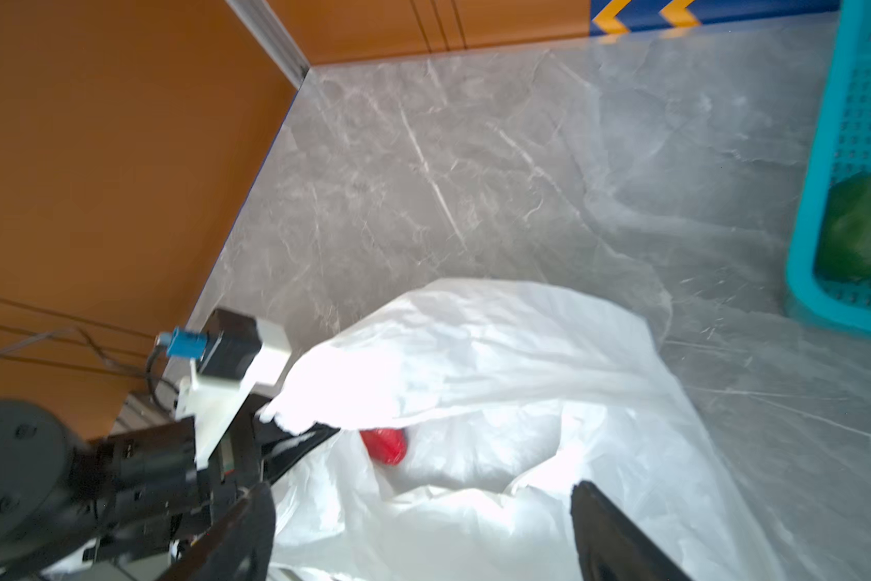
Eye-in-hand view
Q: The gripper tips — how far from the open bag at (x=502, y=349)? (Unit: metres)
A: 0.103 metres.
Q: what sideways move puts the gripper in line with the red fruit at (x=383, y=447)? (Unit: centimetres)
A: 4.1 centimetres left.
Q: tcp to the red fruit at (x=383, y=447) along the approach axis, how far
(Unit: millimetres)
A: 224 millimetres.
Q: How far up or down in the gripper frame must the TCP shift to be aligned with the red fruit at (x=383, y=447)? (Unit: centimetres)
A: 23.3 centimetres down.
